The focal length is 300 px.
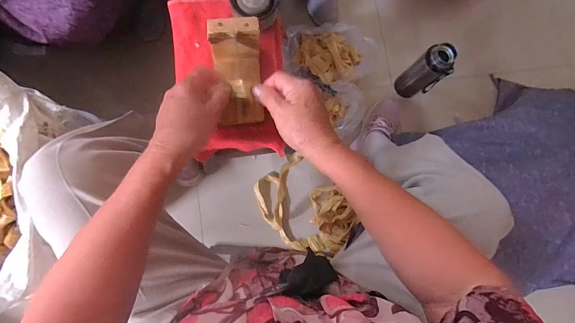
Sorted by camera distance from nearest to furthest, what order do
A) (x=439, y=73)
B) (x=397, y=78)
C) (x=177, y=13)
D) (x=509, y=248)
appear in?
(x=177, y=13), (x=509, y=248), (x=439, y=73), (x=397, y=78)

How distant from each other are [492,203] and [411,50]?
0.641m

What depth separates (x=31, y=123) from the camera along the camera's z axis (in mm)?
420

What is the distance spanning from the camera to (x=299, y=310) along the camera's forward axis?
25.9cm

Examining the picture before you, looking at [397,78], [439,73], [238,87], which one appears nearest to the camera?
[238,87]

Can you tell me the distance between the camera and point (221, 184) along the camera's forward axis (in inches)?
32.56

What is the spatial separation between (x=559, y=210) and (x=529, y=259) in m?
0.134

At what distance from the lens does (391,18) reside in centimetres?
89.7

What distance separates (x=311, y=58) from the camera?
2.733ft

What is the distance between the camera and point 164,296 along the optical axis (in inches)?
15.62

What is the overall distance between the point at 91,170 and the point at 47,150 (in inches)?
2.23

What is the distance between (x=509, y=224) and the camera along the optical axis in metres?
0.422

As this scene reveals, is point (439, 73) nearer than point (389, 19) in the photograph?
Yes

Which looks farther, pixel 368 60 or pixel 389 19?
pixel 389 19

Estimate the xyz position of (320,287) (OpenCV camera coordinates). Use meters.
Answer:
(0.034, 0.130, 0.313)

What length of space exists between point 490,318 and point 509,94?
92.9 cm

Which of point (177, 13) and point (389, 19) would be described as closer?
point (177, 13)

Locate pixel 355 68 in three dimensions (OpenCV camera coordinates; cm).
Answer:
(17.9, -24.6, 79.7)

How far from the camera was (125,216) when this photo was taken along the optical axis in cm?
28.2

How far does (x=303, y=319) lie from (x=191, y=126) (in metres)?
0.212

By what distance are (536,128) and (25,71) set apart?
130.4cm

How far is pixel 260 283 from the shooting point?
0.330m

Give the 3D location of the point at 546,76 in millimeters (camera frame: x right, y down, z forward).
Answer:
(1362, -445, 1592)
